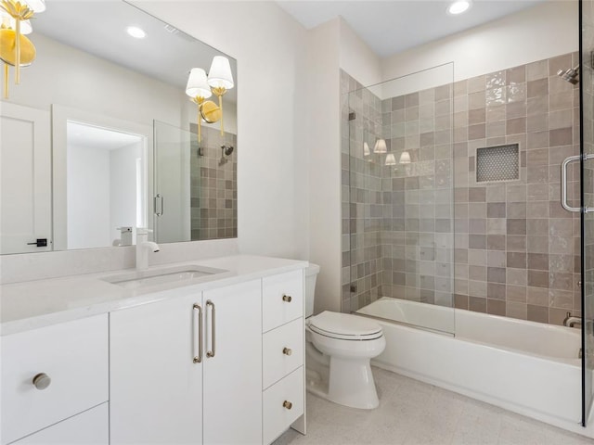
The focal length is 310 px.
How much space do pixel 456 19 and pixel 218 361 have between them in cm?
293

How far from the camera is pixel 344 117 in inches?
96.0

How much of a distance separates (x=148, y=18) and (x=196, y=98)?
0.40 metres

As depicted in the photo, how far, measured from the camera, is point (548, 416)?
5.38 ft

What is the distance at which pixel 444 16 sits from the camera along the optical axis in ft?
7.86

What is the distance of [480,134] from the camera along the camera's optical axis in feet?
8.29

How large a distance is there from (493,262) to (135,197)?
2585 mm

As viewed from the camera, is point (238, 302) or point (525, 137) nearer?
point (238, 302)

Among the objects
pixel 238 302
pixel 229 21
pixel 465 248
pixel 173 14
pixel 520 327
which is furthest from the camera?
pixel 465 248

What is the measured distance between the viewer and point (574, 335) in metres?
1.96

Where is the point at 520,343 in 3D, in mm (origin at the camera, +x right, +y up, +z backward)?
(1579, -857, -2182)

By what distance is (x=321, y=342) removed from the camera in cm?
187

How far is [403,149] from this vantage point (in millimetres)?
2410

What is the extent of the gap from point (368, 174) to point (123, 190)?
1803 millimetres

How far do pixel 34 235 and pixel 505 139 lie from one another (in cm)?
298

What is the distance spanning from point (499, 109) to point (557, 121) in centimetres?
39

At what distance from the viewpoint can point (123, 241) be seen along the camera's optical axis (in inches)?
54.0

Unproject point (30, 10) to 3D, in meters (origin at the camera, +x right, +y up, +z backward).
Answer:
(-0.96, 0.76, -1.11)

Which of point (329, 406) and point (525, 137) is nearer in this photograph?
point (329, 406)

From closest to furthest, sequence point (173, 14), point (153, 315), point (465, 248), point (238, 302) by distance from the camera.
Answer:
1. point (153, 315)
2. point (238, 302)
3. point (173, 14)
4. point (465, 248)

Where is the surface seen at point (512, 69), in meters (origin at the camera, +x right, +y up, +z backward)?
(1.68, 1.19, -2.39)

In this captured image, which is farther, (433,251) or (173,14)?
(433,251)

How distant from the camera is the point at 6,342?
2.16 feet
